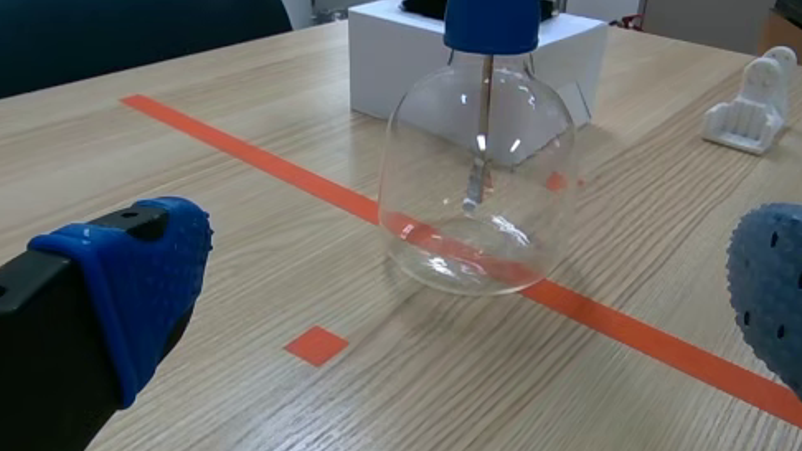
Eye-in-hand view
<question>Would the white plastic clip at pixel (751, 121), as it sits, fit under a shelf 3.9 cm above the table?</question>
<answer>no</answer>
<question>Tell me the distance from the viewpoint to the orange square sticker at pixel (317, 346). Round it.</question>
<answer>28 cm</answer>
